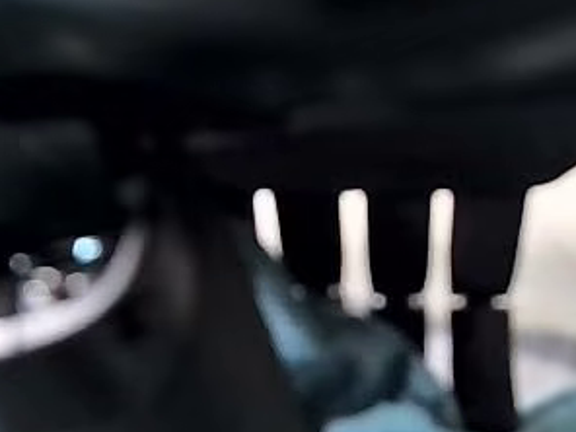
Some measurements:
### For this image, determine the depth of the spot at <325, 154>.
6.6 cm

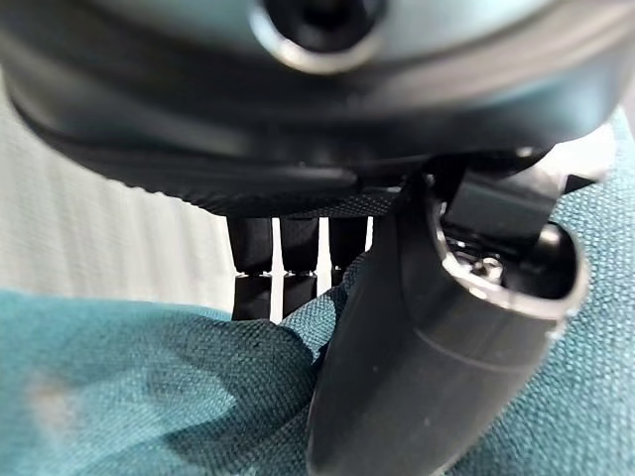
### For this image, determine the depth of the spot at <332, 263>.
14.0 cm

